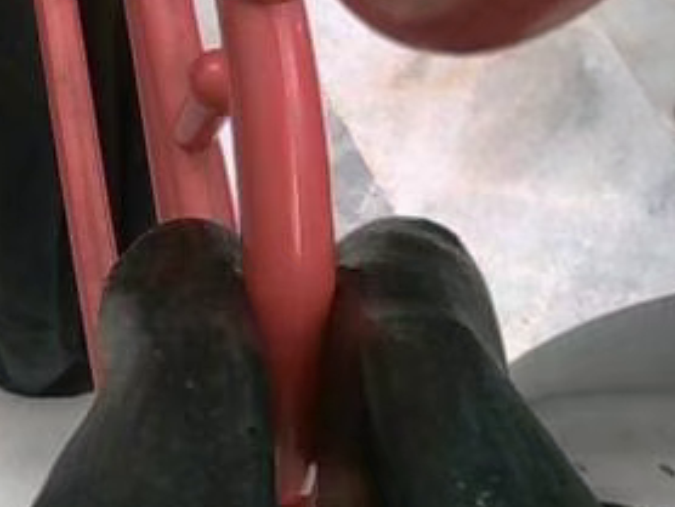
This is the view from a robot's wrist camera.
<question>Can you estimate how far the surface at (47, 52) is from the surface at (603, 442), in millimeters? Format: JSON</question>
<answer>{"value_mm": 305}</answer>
<question>Depth of the surface at (207, 420) from the viewer, in millimeters? Format: JSON</question>
<answer>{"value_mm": 64}</answer>
<question>Distance of the surface at (622, 137) from the lens, in millimeters? Format: JSON</question>
<answer>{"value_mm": 1021}</answer>
<question>between the surface at (491, 73) and the surface at (47, 52) which is further from camera
Format: JSON</question>
<answer>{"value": "surface at (491, 73)"}</answer>
<question>Which one is closer up, the surface at (562, 120) or the surface at (268, 3)? Format: JSON</question>
<answer>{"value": "surface at (268, 3)"}</answer>
<question>For the log: distance between the surface at (491, 73) and the surface at (622, 137), in millimeters? Format: JSON</question>
<answer>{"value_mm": 147}</answer>
<question>what depth is the surface at (603, 442) at
Measure in millimeters. Format: JSON</question>
<answer>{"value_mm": 412}</answer>
